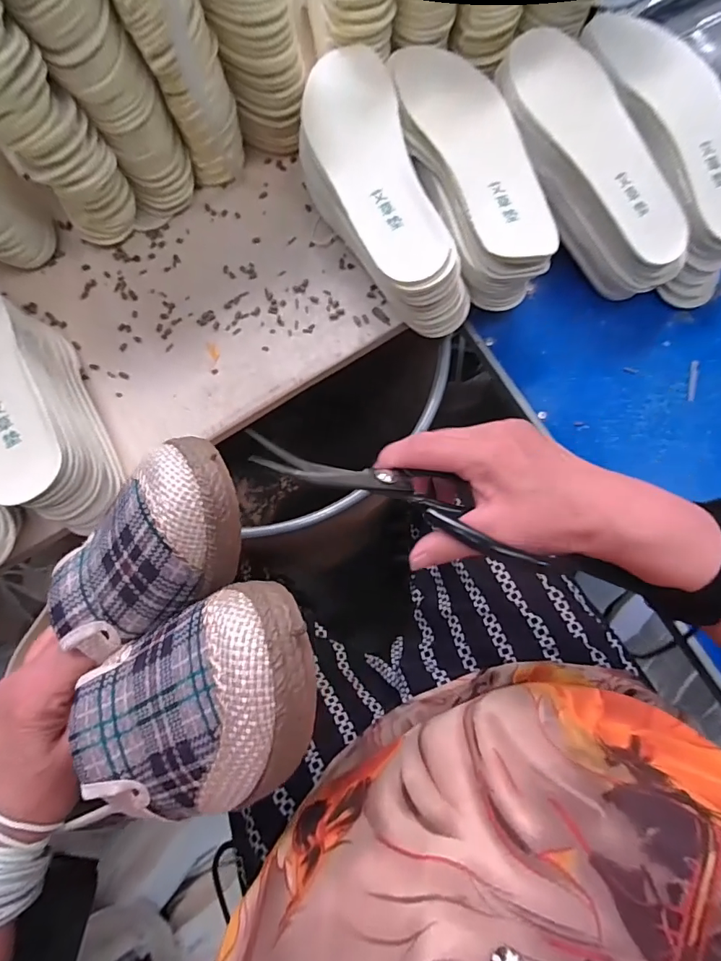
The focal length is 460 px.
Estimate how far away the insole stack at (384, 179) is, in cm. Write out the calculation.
Edges: (322, 55), (432, 338)
Actual span: about 28.6 cm
Span in pixels = sqrt((432 - 322)^2 + (338 - 55)^2) = 304 px
Distance = focal length * actual span / span in pixels = 460 * 28.6 / 304 = 43.3 cm
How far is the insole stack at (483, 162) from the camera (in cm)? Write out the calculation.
Edges: (408, 46), (516, 306)
Actual span: about 26.8 cm
Span in pixels = sqrt((516 - 408)^2 + (306 - 46)^2) = 282 px
Distance = focal length * actual span / span in pixels = 460 * 26.8 / 282 = 43.7 cm
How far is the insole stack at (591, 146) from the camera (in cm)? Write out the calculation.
Edges: (516, 37), (656, 288)
Actual span: about 27.1 cm
Span in pixels = sqrt((656 - 516)^2 + (288 - 37)^2) = 287 px
Distance = focal length * actual span / span in pixels = 460 * 27.1 / 287 = 43.4 cm
